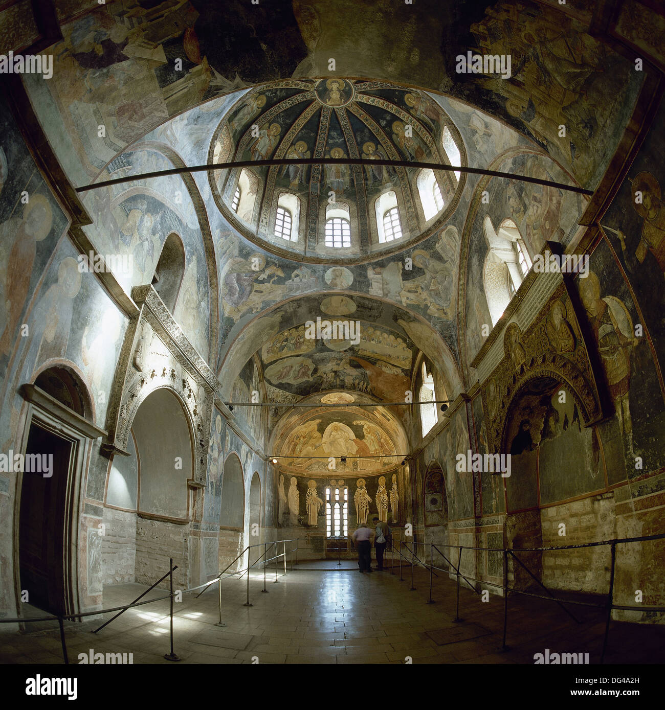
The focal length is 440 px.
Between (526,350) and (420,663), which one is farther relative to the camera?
(526,350)

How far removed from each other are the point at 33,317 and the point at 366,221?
1157cm

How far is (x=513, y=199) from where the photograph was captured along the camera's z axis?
9156 mm

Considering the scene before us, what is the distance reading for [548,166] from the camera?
293 inches

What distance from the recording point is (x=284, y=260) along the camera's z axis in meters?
14.1

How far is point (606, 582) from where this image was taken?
24.8 feet

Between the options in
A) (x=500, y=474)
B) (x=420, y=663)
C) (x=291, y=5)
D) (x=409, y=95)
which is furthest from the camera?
(x=409, y=95)

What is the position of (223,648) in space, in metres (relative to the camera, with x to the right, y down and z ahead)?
(-1.36, 3.66, 5.50)

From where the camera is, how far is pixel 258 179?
14477 mm

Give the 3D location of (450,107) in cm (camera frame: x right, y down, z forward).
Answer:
(280, -585, 1043)

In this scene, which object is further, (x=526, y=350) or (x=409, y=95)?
(x=409, y=95)

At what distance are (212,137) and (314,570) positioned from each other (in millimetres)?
15311

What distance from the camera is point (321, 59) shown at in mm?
7090

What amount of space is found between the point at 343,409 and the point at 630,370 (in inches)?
821

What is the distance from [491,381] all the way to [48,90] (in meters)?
9.99

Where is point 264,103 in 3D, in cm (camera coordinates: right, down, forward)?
(-194, -714, 1253)

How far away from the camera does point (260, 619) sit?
7.45m

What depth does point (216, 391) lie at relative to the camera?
1294 centimetres

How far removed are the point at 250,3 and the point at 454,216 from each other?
24.8 ft

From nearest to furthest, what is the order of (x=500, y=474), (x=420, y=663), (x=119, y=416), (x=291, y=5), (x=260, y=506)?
(x=420, y=663), (x=291, y=5), (x=119, y=416), (x=500, y=474), (x=260, y=506)

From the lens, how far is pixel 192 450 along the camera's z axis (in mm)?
11188

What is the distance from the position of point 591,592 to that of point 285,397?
15.8 metres

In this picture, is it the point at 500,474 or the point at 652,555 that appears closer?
the point at 652,555
